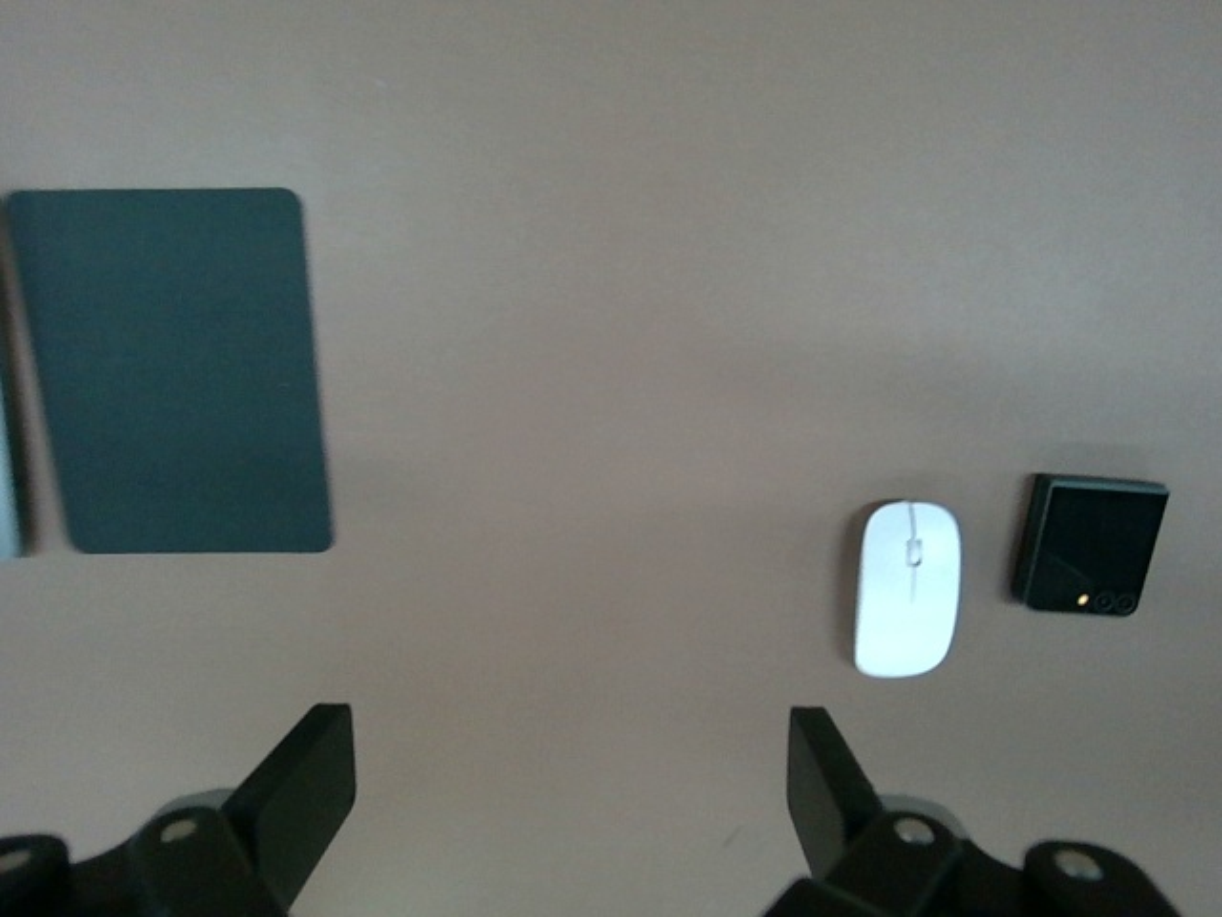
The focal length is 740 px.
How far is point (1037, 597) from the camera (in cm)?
44.7
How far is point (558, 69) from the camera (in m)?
0.386
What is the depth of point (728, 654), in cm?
46.7
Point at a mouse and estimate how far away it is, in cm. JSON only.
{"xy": [909, 543], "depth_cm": 42.9}
